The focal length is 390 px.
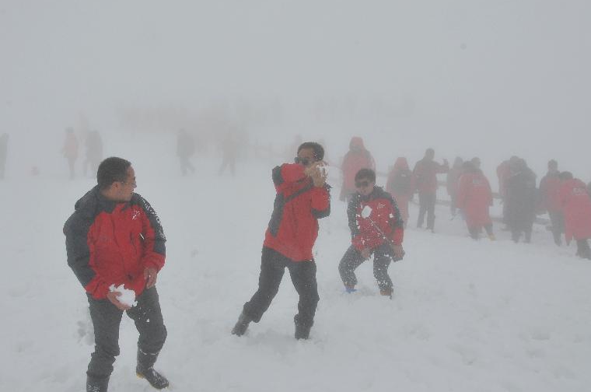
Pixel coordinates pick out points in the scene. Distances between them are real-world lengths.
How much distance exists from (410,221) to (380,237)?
938cm

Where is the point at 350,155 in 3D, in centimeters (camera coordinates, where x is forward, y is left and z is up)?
(1163, -161, 118)

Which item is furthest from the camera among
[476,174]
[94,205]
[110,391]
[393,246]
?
[476,174]

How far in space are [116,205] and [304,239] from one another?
6.02 ft

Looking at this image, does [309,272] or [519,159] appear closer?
[309,272]

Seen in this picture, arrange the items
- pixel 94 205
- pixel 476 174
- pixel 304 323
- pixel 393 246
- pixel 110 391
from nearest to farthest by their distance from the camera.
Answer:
pixel 94 205
pixel 110 391
pixel 304 323
pixel 393 246
pixel 476 174

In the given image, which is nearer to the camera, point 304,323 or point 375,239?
point 304,323

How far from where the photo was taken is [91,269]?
2806mm

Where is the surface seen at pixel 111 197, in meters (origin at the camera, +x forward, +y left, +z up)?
(2.94, 1.42, -0.01)

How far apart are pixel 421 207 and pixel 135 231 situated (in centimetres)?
1035

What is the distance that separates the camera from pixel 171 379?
141 inches

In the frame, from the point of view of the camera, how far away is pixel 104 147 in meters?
28.5

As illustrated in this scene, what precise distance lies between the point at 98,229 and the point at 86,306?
302cm

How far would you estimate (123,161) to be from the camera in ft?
9.87

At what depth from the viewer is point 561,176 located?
34.3ft

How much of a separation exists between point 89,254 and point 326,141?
136ft

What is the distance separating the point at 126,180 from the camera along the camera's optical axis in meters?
2.97

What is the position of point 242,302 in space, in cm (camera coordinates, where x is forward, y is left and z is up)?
(559, 77, -152)

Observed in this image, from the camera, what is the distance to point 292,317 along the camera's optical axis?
16.5ft

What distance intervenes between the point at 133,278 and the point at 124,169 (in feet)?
2.98

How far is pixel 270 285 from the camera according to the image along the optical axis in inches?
160

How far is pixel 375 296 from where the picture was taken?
568 centimetres

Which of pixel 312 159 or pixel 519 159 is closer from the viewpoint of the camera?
pixel 312 159
